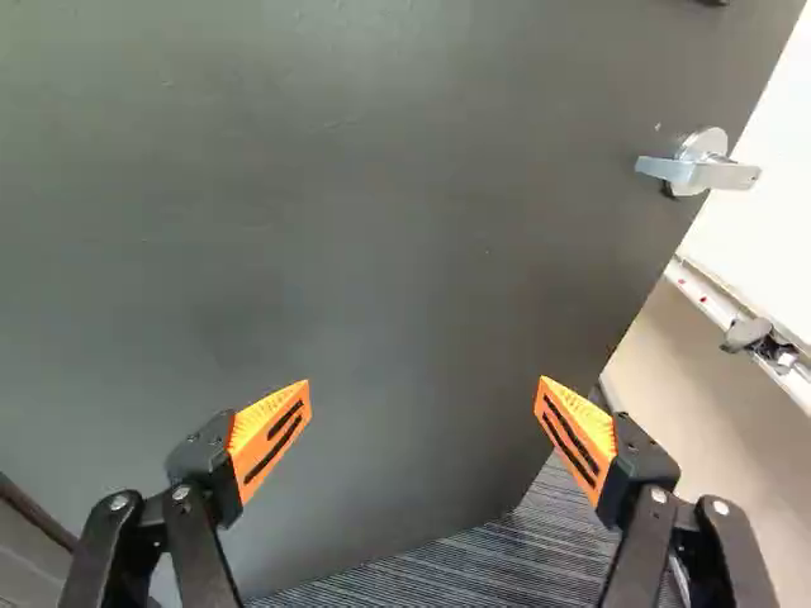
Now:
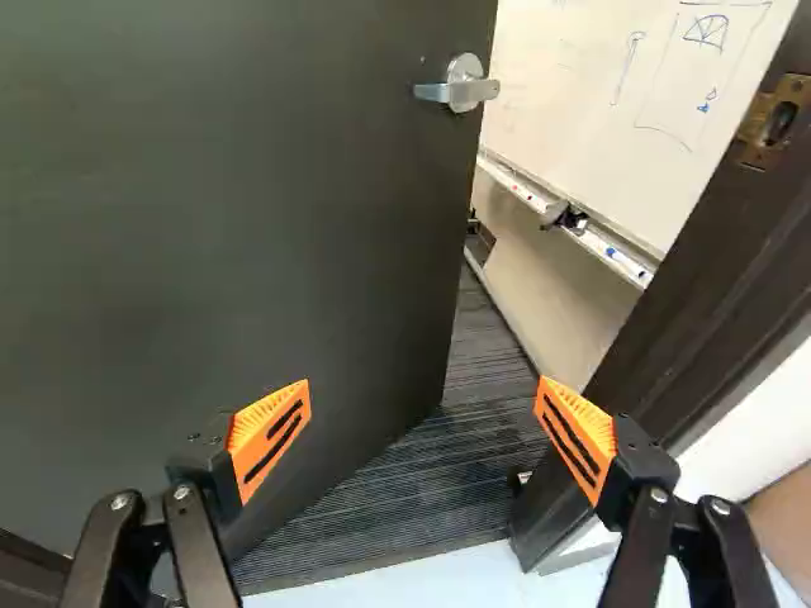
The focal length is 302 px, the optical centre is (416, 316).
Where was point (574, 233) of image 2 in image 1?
[773, 369]
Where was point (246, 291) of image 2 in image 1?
[358, 349]
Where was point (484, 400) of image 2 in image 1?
[570, 529]
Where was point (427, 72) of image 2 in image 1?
[656, 144]
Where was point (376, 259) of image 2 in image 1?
[509, 343]
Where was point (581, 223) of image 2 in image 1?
[784, 358]
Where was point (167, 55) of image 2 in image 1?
[372, 83]
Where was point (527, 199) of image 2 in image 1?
[700, 301]
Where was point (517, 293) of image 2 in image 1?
[643, 402]
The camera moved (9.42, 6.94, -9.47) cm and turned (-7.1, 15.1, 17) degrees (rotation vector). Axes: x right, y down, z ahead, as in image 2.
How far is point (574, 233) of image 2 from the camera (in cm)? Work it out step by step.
In image 1: (773, 369)
Lens distortion: too large to triangulate
Depth ≈ 85.2 cm
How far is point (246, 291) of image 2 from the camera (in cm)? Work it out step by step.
In image 1: (358, 349)
Lens distortion: small
With the camera's turn undone = (358, 349) rotated by (7.1, -15.1, -17) degrees = (279, 342)
Parallax in y = 342 - 291 = 51 px
Pixels from centre = 342 - 316 = 26 px
Depth = (focal length * move down - pixels from centre * move ahead) / parallax = (302 * 6.94 - 26 * (-9.47)) / 51 = (2095.88 - (-246.22)) / 51 = 2342.1 / 51 = 45.9 cm
